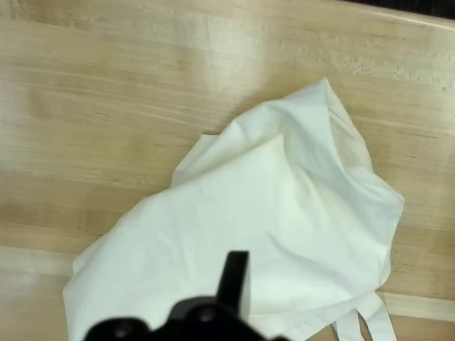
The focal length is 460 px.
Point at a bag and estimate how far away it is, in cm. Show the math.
Position in the image: (268, 225)
Edge pixels: (110, 230), (396, 228)
Size in the image = √((396 − 110)² + (230 − 228)²) = 286 px
True size ≈ 22.7 cm
Depth = focal length × true size / size in the image = 460 × 22.7 / 286 = 36.5 cm
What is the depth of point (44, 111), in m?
0.390
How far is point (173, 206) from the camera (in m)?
0.346
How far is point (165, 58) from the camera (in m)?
0.376
